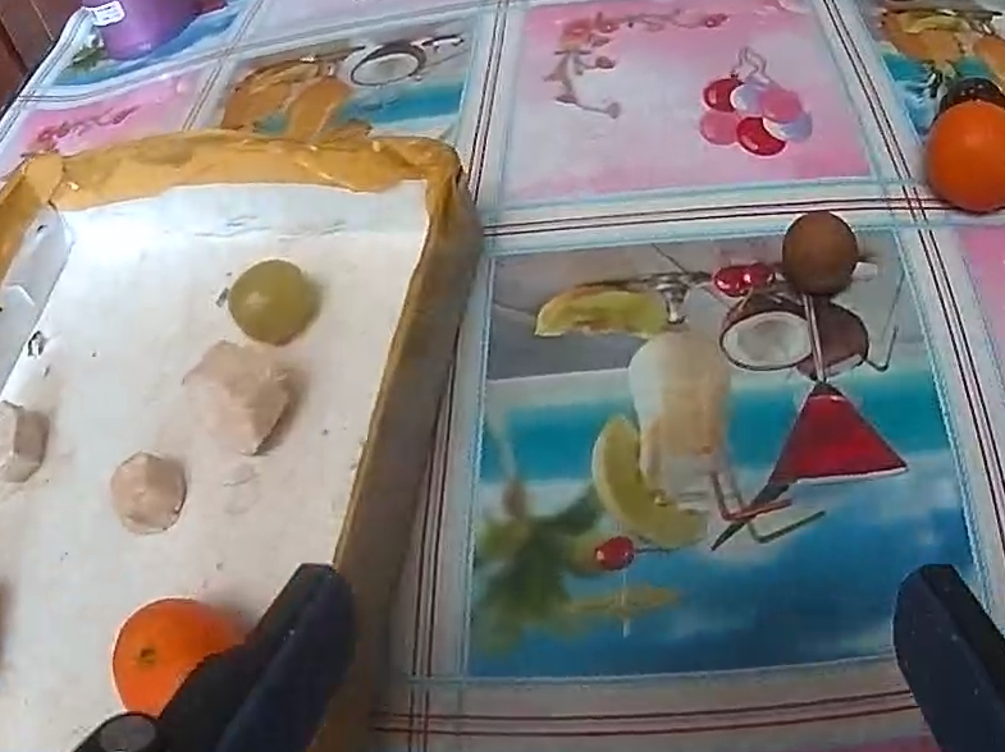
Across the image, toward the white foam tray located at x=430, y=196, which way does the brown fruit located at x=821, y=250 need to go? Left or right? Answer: left
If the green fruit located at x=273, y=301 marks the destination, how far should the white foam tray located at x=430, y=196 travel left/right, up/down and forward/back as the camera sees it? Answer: 5.0 centimetres to the left, then 2.8 centimetres down, then 0.6 centimetres forward
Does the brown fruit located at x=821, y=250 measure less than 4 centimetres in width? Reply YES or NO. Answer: YES
